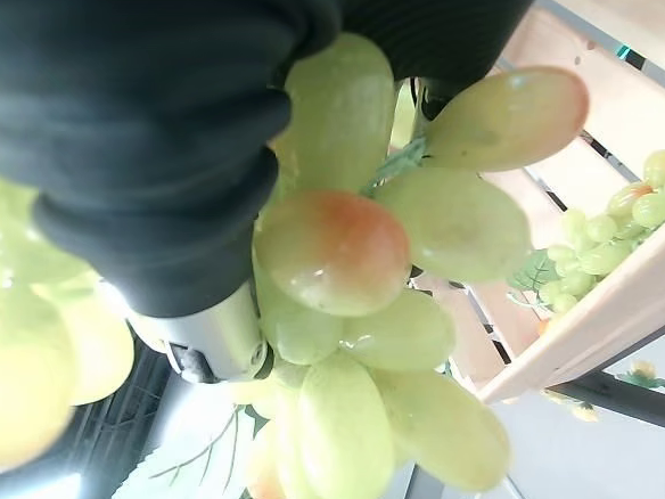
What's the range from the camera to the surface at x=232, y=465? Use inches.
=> 5.2 in
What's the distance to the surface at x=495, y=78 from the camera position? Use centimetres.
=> 8.8 cm
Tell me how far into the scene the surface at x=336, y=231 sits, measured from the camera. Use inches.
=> 2.9 in
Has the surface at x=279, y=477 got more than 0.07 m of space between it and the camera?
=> yes
